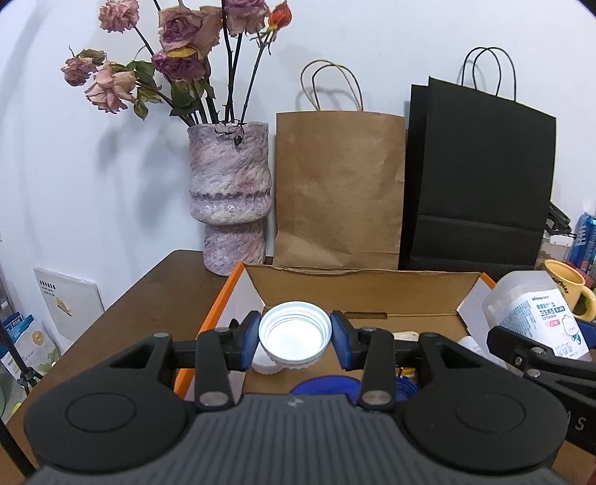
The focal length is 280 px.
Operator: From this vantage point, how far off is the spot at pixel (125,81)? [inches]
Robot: about 10.2 in
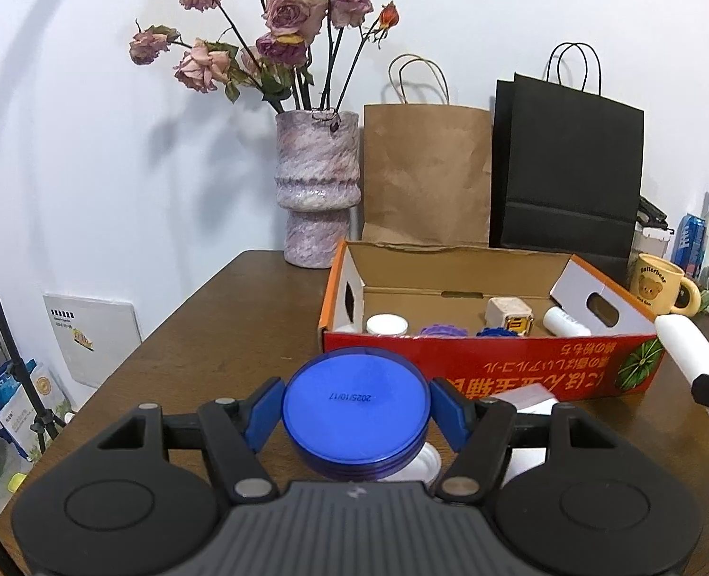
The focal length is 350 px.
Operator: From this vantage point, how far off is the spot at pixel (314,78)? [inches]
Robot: about 21.1 in
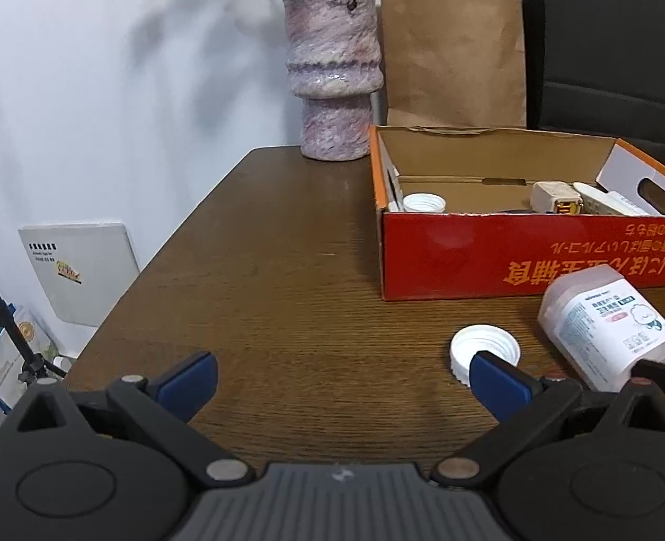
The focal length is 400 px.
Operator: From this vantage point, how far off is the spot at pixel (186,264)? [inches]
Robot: about 13.5 in
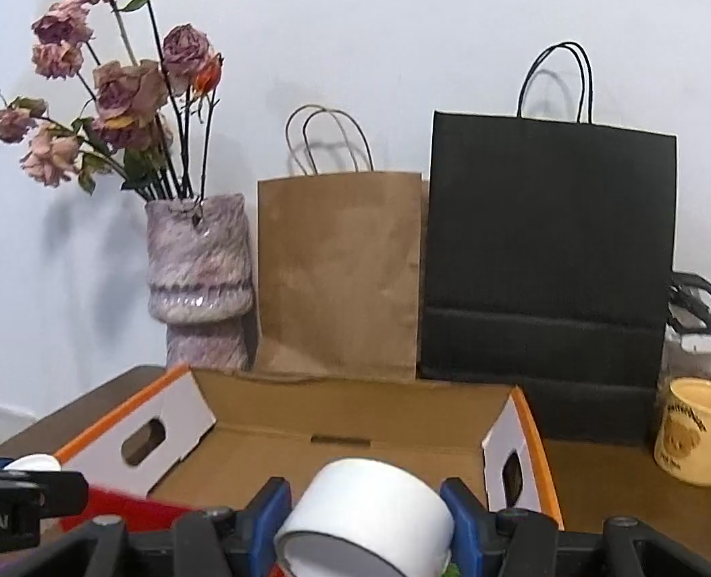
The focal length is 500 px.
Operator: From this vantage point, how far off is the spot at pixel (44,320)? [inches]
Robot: about 31.8 in
